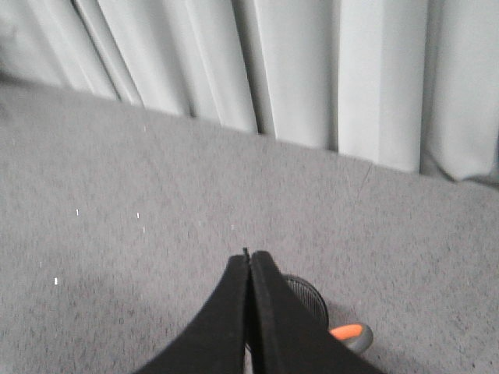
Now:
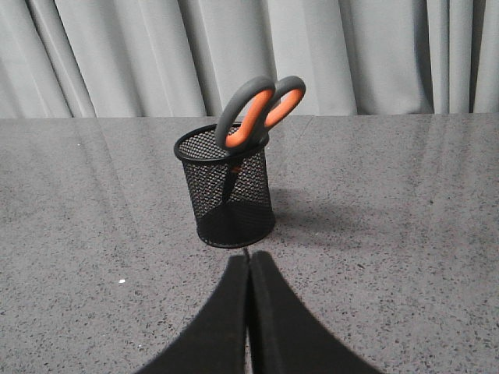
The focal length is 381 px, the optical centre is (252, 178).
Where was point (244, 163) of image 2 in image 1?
hidden
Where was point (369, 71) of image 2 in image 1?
[444, 125]
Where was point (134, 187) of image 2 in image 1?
[189, 254]
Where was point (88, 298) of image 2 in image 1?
out of view
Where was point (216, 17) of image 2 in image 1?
[278, 51]
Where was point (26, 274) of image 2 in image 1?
out of view
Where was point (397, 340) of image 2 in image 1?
out of view
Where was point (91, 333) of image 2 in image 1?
out of view
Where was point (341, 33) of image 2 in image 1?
[419, 93]
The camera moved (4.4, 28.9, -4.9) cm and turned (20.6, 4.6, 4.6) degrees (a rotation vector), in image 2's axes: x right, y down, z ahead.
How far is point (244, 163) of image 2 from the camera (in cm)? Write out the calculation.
Same point in image 1: hidden, so can't triangulate
Depth by eye ≈ 33.0 cm
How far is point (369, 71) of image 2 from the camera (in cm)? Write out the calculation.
Same point in image 1: (444, 125)
Lens distortion: small
Corrected for the turn = (444, 125) rotated by (-20.6, -4.6, -4.6) degrees = (409, 249)
Shift in y = 249 - 71 = 178 px
Pixels from centre = 249 - 178 = 71 px
Depth = (focal length × move down - pixels from centre × move ahead) / shift = (381 × 28.9 - 71 × (-4.9)) / 178 = (11010.9 - (-347.9)) / 178 = 11358.8 / 178 = 63.8 cm
